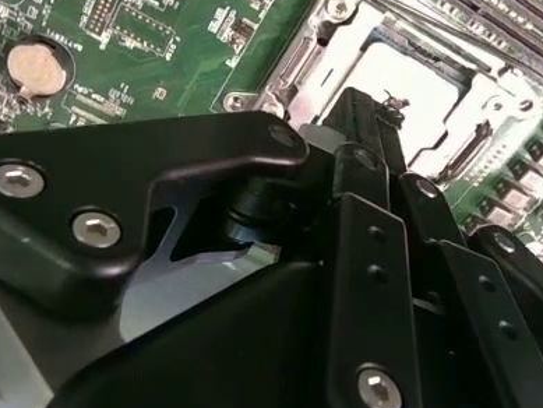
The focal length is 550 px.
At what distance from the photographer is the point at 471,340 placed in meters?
0.080

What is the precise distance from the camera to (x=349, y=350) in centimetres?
6.8

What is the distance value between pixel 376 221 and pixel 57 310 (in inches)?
2.00

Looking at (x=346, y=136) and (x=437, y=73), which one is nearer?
(x=346, y=136)

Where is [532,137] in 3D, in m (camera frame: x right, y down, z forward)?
(0.103, -0.026, 0.208)

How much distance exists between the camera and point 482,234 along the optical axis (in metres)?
0.117

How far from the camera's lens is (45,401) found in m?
0.066

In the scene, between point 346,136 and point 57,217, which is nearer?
point 57,217

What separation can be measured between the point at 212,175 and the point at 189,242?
1.6cm

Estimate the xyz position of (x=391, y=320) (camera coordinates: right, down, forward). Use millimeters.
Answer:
(16, 16, 75)

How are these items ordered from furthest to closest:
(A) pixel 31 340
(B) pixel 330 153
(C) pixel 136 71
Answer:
1. (C) pixel 136 71
2. (B) pixel 330 153
3. (A) pixel 31 340

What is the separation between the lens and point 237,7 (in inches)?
7.29

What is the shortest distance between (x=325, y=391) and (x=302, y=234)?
0.052 meters

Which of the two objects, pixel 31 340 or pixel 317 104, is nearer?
pixel 31 340

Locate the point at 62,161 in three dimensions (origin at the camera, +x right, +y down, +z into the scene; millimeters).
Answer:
(-30, -6, 81)

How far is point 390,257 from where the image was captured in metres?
0.088

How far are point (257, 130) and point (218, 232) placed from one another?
21 millimetres

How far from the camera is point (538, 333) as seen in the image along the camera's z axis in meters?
0.099

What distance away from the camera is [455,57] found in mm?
187

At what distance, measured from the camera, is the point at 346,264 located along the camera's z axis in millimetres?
82

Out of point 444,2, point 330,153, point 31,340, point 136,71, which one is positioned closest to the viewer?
point 31,340

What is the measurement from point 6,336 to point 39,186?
19 millimetres

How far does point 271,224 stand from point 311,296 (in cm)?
2.9
